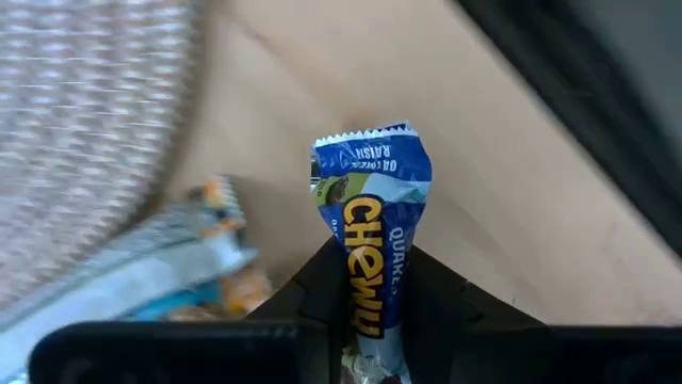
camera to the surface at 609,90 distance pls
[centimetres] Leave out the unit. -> 13.9
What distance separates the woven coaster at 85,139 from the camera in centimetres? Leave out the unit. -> 11.8
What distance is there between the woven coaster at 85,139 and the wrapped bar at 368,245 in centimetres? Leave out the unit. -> 10.6
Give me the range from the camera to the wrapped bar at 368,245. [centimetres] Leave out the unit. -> 8.0
